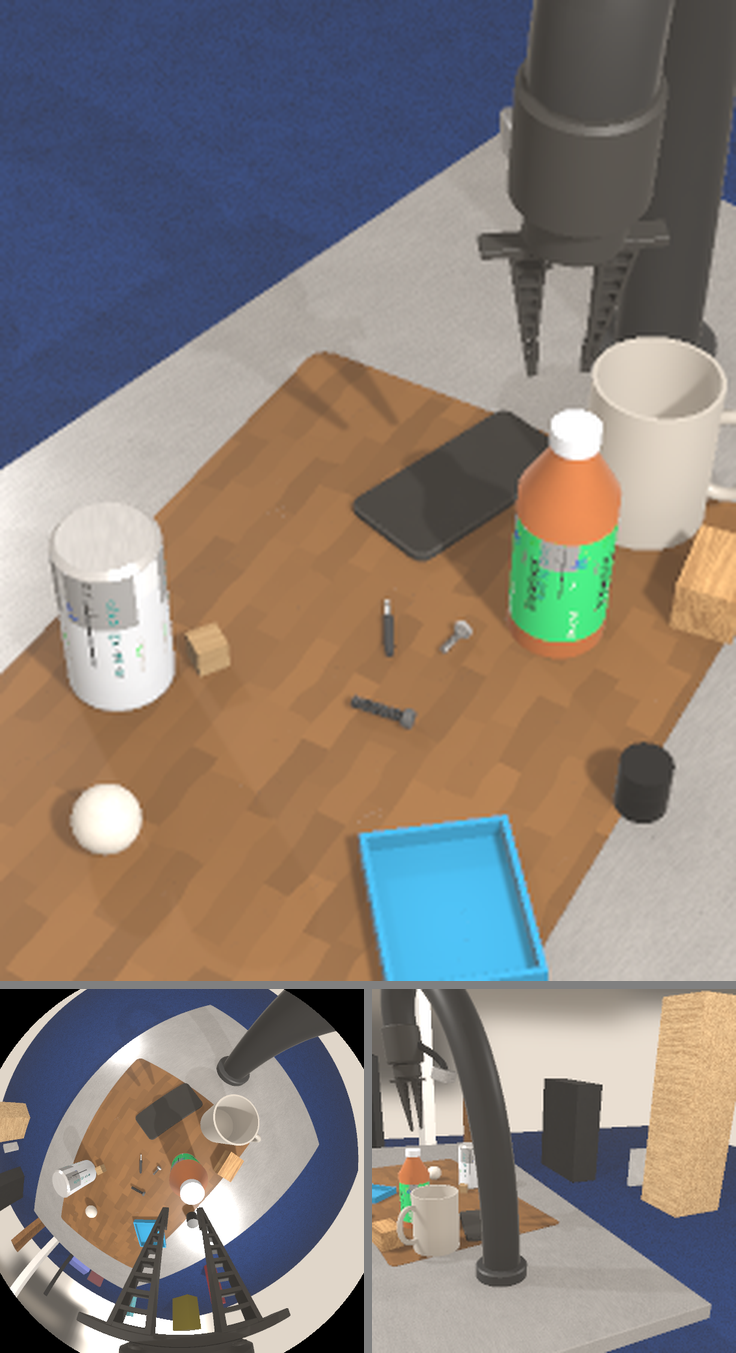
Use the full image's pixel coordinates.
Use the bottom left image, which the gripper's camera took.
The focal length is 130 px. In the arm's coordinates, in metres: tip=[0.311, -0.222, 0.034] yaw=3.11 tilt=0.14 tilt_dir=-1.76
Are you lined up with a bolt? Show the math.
Bolt: at (158, 1168)
Going straight down, the gripper lands at: (181, 1191)
Error right in the image ≈ -0.050 m
Error up in the image ≈ -0.009 m (measured in the arm's xy plane; from this camera angle, the point appears above the landing spot)
Image right, in the arm's axes = (cos(yaw), sin(yaw)) = (cos(3.11), sin(3.11)) = (-1.000, 0.032)
Image up, in the arm's axes = (-sin(yaw), cos(yaw)) = (-0.032, -1.000)
Move = error right · image right + error up · image up = -0.050 · (-1.000, 0.032) + (-0.009) · (-0.032, -1.000) = (0.050, 0.007) m
Target = tip + move = (0.311, -0.222) + (0.050, 0.007) = (0.361, -0.215) m
Distance to move = √(0.050² + 0.007²) = 0.050 m
Lined up (within 0.02 m)? 0.050 ≥ 0.02, so no
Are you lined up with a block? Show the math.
Block: at (228, 1165)
Going straight down, the gripper lands at: (181, 1191)
Error right in the image ≈ 0.112 m
Error up in the image ≈ 0.008 m
Image right, in the arm's axes = (cos(yaw), sin(yaw)) = (cos(3.11), sin(3.11)) = (-1.000, 0.032)
Image up, in the arm's axes = (-sin(yaw), cos(yaw)) = (-0.032, -1.000)
Move = error right · image right + error up · image up = 0.112 · (-1.000, 0.032) + 0.008 · (-0.032, -1.000) = (-0.112, -0.004) m
Target = tip + move = (0.311, -0.222) + (-0.112, -0.004) = (0.199, -0.226) m
Distance to move = √((-0.112)² + (-0.004)²) = 0.112 m
Lined up (within 0.02 m)? 0.112 ≥ 0.02, so no
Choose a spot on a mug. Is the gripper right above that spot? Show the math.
Mug: at (231, 1122)
Going straight down, the gripper lands at: (181, 1191)
Error right in the image ≈ 0.129 m
Error up in the image ≈ 0.111 m
Image right, in the arm's axes = (cos(yaw), sin(yaw)) = (cos(3.11), sin(3.11)) = (-1.000, 0.032)
Image up, in the arm's axes = (-sin(yaw), cos(yaw)) = (-0.032, -1.000)
Move = error right · image right + error up · image up = 0.129 · (-1.000, 0.032) + 0.111 · (-0.032, -1.000) = (-0.133, -0.107) m
Target = tip + move = (0.311, -0.222) + (-0.133, -0.107) = (0.178, -0.329) m
Distance to move = √((-0.133)² + (-0.107)²) = 0.171 m
Lined up (within 0.02 m)? 0.171 ≥ 0.02, so no
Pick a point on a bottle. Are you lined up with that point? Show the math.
Bottle: at (187, 1172)
Going straight down, the gripper lands at: (181, 1191)
Error right in the image ≈ 0.009 m
Error up in the image ≈ 0.016 m
Image right, in the arm's axes = (cos(yaw), sin(yaw)) = (cos(3.11), sin(3.11)) = (-1.000, 0.032)
Image up, in the arm's axes = (-sin(yaw), cos(yaw)) = (-0.032, -1.000)
Move = error right · image right + error up · image up = 0.009 · (-1.000, 0.032) + 0.016 · (-0.032, -1.000) = (-0.010, -0.016) m
Target = tip + move = (0.311, -0.222) + (-0.010, -0.016) = (0.301, -0.238) m
Distance to move = √((-0.010)² + (-0.016)²) = 0.019 m
Lined up (within 0.02 m)? 0.019 < 0.02, so yes
